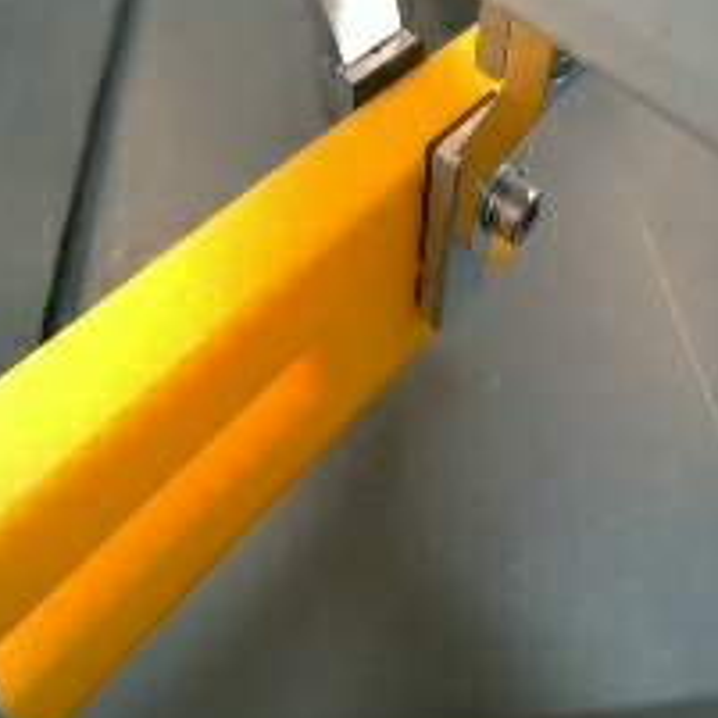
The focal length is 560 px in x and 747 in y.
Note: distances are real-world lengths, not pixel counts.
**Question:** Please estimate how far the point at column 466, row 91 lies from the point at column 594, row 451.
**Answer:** 11.0 centimetres

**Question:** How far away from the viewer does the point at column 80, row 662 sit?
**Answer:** 11.2 centimetres

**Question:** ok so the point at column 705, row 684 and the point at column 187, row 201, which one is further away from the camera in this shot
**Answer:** the point at column 187, row 201

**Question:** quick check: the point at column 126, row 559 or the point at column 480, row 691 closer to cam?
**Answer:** the point at column 126, row 559

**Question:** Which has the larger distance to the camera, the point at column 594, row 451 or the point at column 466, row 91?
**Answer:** the point at column 594, row 451

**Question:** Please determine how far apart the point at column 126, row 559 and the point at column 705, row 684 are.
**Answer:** 15.9 centimetres

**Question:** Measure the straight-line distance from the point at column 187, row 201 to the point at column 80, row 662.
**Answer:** 18.2 centimetres

